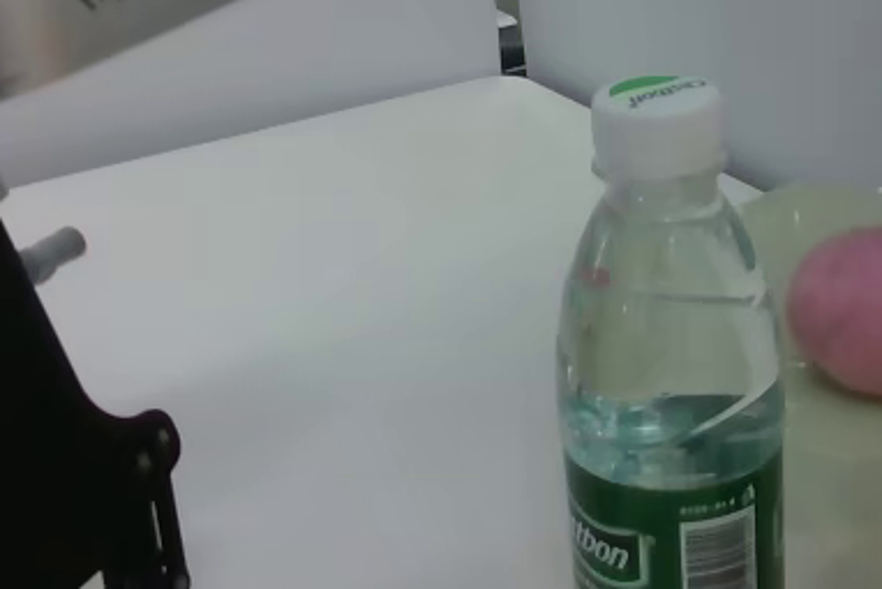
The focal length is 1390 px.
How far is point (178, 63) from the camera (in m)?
0.890
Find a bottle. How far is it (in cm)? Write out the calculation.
Location: (668, 340)
Endpoints: (559, 408), (780, 393)
Apparent size = √((780 - 559)² + (408 - 393)²) = 222 px
True size ≈ 5.7 cm
Distance = focal length × true size / apparent size = 1390 × 5.7 / 222 = 35.7 cm
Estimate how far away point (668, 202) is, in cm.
34.0
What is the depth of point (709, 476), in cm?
35.5
